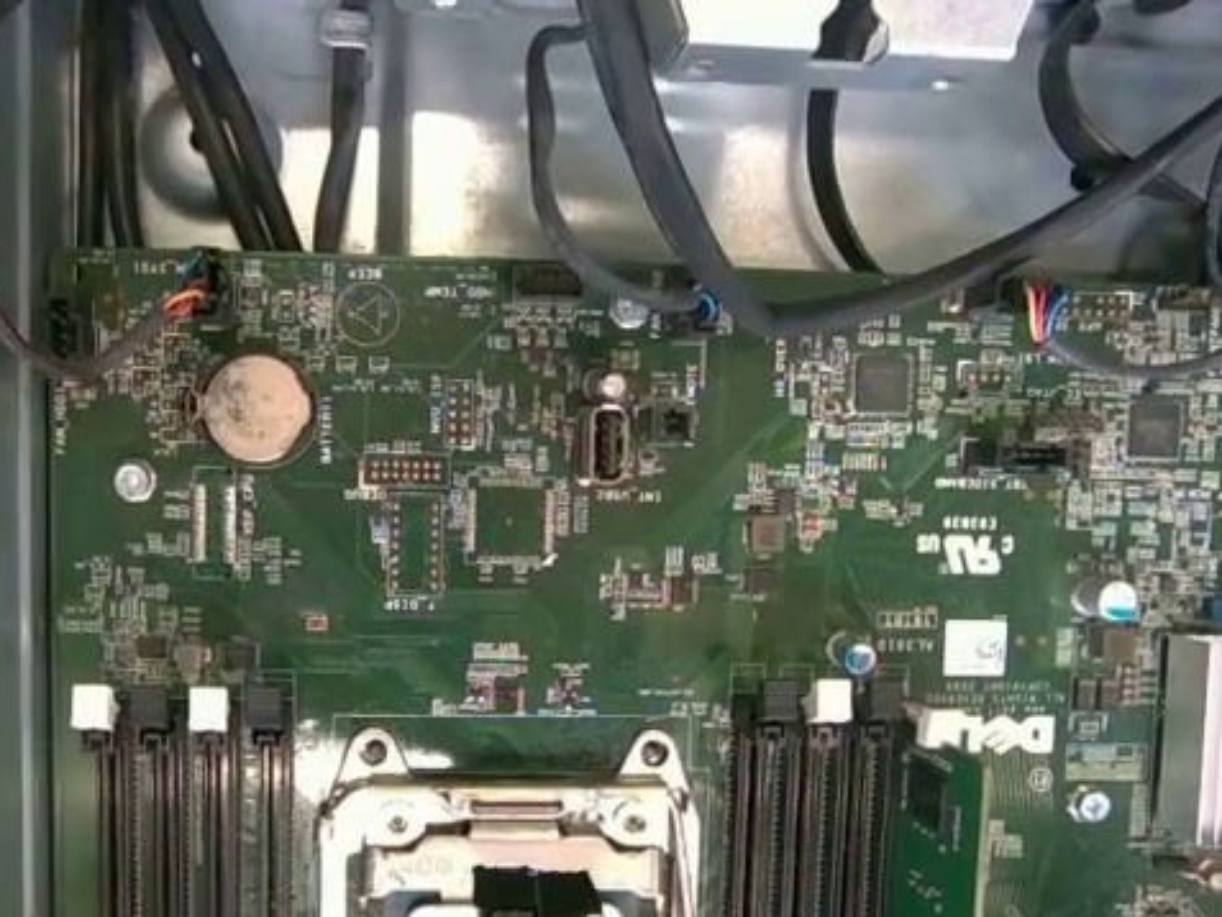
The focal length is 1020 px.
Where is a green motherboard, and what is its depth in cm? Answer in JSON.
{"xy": [480, 518], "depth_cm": 20.1}
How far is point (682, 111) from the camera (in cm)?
21.2
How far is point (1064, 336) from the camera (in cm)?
20.6
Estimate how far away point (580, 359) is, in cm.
20.0
